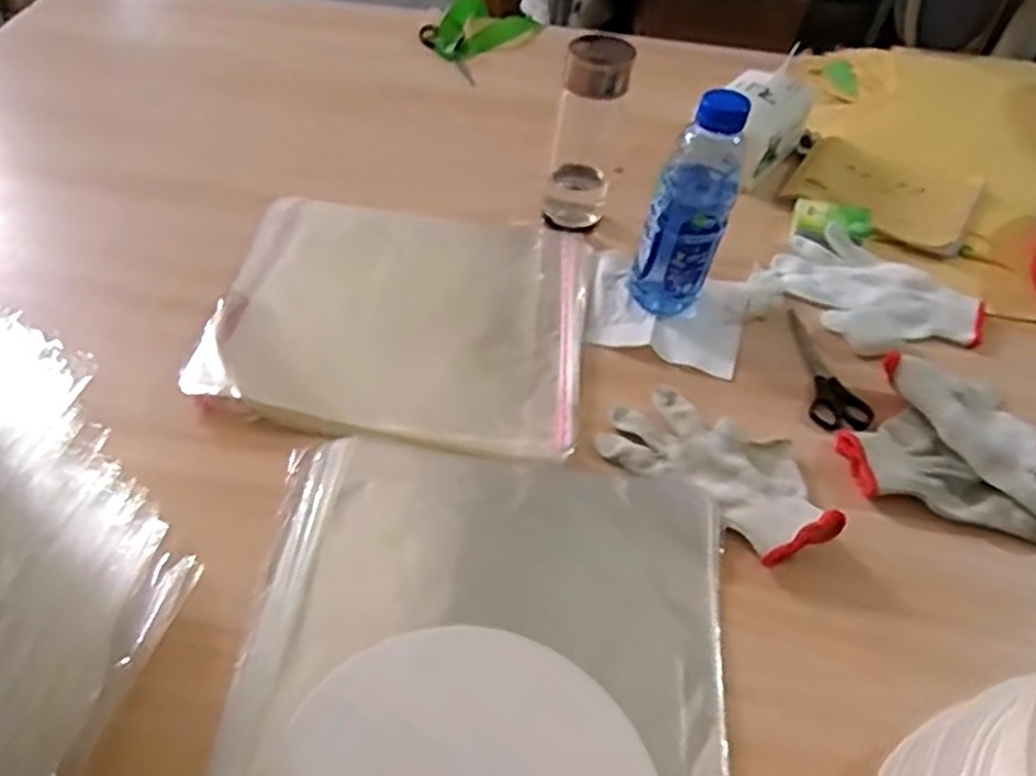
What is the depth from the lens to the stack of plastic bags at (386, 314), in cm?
73.4
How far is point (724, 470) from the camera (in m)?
0.60
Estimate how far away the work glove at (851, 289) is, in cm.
75.2
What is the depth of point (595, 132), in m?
0.74
